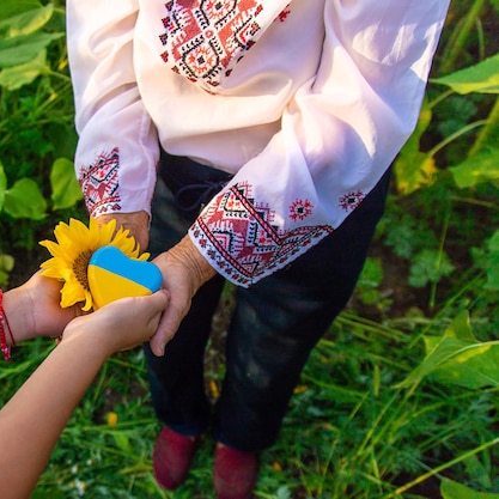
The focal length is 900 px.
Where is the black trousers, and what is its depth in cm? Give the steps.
Position in the image: (255, 318)
Edge pixels: (214, 436), (389, 172)
Size in pixels = √((389 - 214)² + (436 - 172)²) = 317 px
True size ≈ 60.9 cm
Distance from the camera = focal length · true size / size in pixels = 900 · 60.9 / 317 = 172.9 cm
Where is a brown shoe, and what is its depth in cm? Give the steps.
Position in the image: (172, 457)
Edge pixels: (166, 490), (176, 432)
Size in pixels = √((176 - 166)² + (490 - 432)²) = 59 px
True size ≈ 13.7 cm
Distance from the camera = focal length · true size / size in pixels = 900 · 13.7 / 59 = 209.0 cm
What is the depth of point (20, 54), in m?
1.963
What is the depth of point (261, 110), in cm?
141.6
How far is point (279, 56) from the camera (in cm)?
137.4
